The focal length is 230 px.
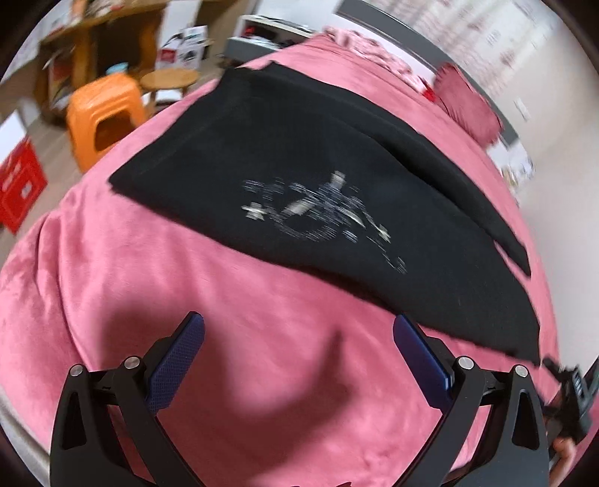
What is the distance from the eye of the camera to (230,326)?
12.0 centimetres

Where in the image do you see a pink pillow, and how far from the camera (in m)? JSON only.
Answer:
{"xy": [467, 105], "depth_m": 1.121}

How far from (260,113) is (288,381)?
0.24m

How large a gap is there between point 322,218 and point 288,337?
8.9cm

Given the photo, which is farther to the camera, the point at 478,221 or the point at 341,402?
the point at 478,221

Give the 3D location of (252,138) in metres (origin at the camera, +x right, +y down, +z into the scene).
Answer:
(-0.041, -0.100, 0.190)

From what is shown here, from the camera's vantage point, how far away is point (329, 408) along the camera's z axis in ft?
0.38

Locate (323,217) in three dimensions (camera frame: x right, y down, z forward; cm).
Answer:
(1.9, -2.4, 17.2)

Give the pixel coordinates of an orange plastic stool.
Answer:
[100, 112]

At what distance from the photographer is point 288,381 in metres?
0.12

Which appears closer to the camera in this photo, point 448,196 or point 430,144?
point 448,196

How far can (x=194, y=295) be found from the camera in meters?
0.12

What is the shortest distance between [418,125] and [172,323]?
2.099 feet

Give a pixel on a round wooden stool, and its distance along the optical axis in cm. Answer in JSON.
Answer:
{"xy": [168, 80], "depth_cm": 59.4}

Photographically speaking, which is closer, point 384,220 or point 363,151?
point 384,220

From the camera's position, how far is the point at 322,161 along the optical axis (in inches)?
7.79

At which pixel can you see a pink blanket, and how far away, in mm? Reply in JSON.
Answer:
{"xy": [131, 292], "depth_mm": 107}

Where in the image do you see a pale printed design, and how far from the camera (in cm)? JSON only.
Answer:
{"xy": [321, 213], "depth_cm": 17.2}

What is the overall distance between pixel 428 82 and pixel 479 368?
77.87 inches

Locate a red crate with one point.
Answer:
(18, 184)

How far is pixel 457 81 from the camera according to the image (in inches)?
40.78

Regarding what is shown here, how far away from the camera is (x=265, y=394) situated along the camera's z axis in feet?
0.36

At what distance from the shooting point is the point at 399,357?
0.494ft
